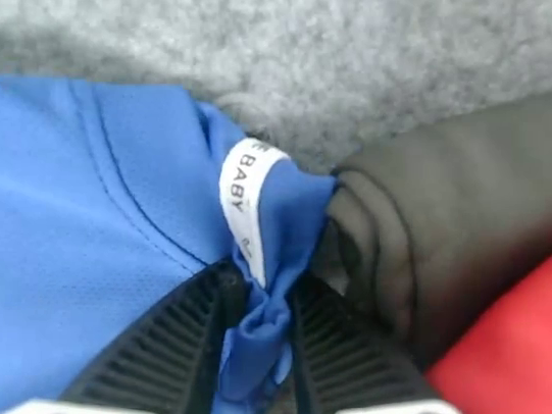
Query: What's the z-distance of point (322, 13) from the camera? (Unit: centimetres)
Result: 10.7cm.
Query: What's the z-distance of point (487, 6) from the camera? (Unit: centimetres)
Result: 10.8cm.
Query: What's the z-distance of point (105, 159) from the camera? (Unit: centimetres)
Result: 10.9cm.
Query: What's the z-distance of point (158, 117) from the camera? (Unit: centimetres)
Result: 10.8cm.
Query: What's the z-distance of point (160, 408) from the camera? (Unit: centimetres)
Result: 8.1cm.
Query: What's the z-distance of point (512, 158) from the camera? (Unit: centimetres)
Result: 9.2cm.
